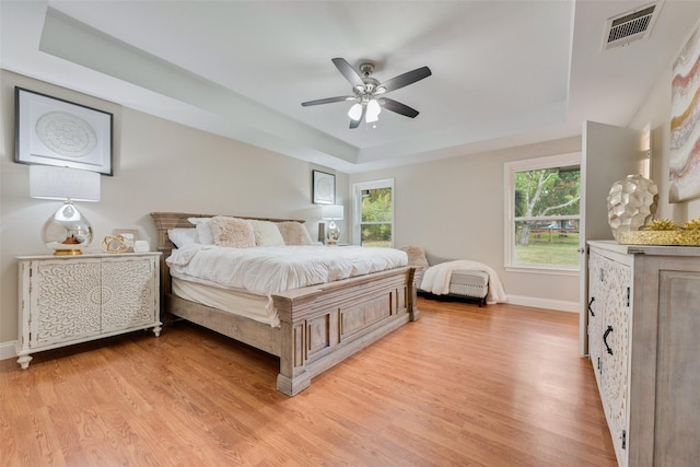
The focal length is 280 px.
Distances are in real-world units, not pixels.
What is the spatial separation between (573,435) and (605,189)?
78.6 inches

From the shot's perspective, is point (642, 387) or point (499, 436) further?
point (499, 436)

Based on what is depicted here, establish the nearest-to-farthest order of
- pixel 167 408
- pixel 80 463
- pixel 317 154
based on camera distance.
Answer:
1. pixel 80 463
2. pixel 167 408
3. pixel 317 154

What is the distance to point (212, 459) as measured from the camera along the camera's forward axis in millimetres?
1316

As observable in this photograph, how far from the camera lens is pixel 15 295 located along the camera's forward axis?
7.95 feet

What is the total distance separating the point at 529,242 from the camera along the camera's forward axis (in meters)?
4.21

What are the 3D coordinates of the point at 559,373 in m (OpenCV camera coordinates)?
(1.59, 1.06, 2.13)

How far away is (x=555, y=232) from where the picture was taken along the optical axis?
4031mm

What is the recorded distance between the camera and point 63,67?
7.52 ft

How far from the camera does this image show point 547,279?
397cm

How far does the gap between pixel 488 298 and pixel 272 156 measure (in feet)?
13.2

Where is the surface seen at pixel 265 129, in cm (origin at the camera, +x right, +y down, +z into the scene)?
(-112, -137, 370)

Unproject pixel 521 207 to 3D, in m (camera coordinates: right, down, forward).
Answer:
(2.61, -0.40, 4.27)

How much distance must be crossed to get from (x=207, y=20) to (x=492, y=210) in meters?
4.24

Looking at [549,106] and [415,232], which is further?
[415,232]

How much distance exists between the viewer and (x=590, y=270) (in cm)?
222

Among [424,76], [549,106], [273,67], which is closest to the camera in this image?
[424,76]

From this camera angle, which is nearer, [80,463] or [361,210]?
[80,463]

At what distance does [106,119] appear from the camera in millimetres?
2855

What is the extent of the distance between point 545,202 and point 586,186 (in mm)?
1873

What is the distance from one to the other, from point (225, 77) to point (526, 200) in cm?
432

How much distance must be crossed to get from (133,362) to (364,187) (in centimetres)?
470

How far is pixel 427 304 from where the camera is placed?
423 cm
